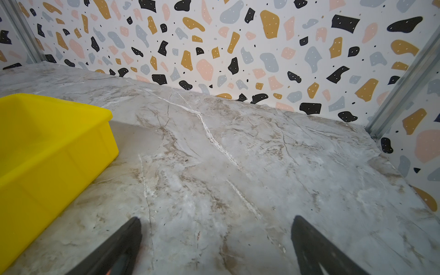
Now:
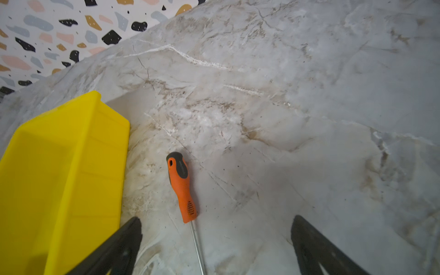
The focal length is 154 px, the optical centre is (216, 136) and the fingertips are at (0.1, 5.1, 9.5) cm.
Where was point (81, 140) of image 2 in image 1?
[58, 144]
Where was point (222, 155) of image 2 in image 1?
[184, 267]
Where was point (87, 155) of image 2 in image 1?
[45, 166]
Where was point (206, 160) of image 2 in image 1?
[162, 261]
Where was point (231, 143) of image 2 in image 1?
[203, 257]
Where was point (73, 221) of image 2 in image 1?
out of view
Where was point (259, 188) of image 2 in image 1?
out of view
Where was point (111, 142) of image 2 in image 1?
[83, 165]
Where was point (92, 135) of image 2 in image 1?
[71, 148]
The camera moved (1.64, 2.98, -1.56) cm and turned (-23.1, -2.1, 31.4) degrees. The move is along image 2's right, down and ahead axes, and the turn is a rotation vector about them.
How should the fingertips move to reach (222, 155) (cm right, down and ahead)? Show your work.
Match in image 1: (184, 267)
Lens distortion: small, but non-square pixels can throw off triangulation
Depth by eye ≈ 21.1 cm
Right of the camera ≈ 0.8 cm
Down from the camera ≈ 2.4 cm
From the fingertips = (right, down, depth) − fingertips = (0.8, 2.4, 21.1) − (0.1, 5.1, 9.5) = (0.7, -2.7, 11.6) cm
Would the fingertips close on that exact spot? no
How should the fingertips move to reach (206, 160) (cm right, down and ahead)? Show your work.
Match in image 1: (162, 261)
Lens distortion: small, but non-square pixels can throw off triangulation
Depth by eye ≈ 21.5 cm
Right of the camera ≈ -1.4 cm
Down from the camera ≈ 3.2 cm
From the fingertips = (right, down, depth) − fingertips = (-1.4, 3.2, 21.5) − (0.1, 5.1, 9.5) = (-1.5, -1.9, 12.0) cm
Would the fingertips close on that exact spot? no
